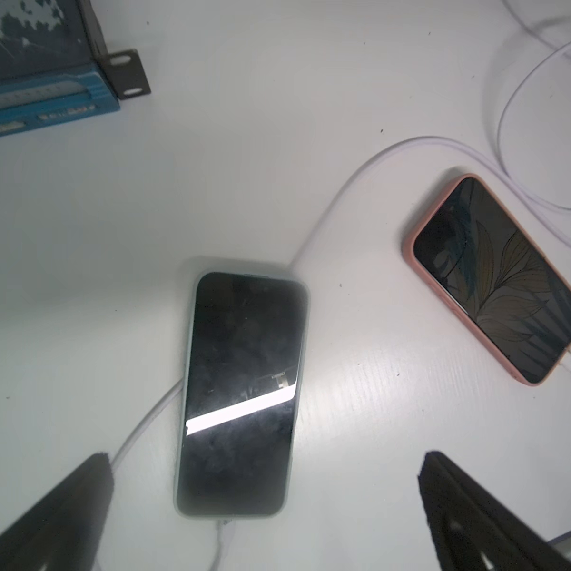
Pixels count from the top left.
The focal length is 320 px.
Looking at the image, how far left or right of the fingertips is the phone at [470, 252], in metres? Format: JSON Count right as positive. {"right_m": 0.144}
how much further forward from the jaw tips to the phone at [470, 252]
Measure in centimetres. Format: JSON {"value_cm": 14.6}
